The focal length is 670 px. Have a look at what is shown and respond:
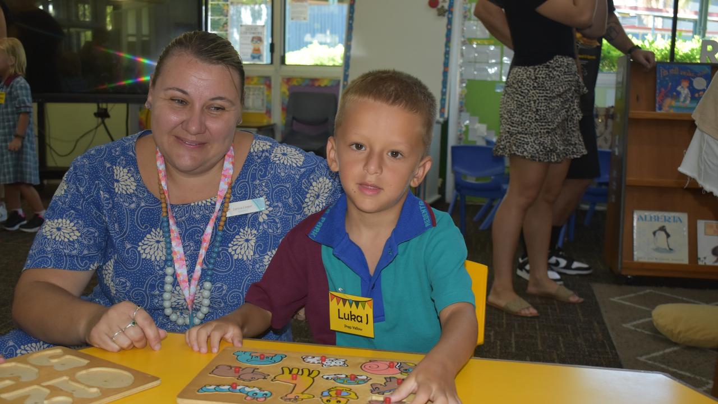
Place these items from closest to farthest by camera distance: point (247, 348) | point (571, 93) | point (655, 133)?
point (247, 348) → point (571, 93) → point (655, 133)

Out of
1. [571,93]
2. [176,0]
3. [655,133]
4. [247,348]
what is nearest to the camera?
[247,348]

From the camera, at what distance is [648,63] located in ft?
11.9

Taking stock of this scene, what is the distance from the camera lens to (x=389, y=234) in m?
1.30

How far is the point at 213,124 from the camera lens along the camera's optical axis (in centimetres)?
142

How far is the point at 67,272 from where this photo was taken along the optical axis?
136 centimetres

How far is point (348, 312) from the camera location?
3.97 ft

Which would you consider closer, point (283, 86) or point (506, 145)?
point (506, 145)

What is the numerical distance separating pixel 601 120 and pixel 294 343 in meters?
5.62

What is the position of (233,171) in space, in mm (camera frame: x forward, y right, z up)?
(1504, -284, 69)

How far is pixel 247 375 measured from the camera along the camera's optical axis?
35.8 inches

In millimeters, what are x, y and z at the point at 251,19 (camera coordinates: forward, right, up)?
(7418, -1194, 2023)

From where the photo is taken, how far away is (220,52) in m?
1.42

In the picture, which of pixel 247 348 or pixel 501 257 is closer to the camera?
pixel 247 348

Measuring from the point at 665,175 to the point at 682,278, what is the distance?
625mm

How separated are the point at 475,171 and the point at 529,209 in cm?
177

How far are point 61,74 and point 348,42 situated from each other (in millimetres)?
2877

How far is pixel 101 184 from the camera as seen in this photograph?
56.1 inches

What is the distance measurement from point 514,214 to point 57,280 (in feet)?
6.95

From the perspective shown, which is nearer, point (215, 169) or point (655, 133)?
point (215, 169)

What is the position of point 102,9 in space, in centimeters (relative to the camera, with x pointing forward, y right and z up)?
(659, -253, 190)

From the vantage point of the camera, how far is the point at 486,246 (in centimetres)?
470

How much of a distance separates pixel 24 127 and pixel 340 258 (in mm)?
4560
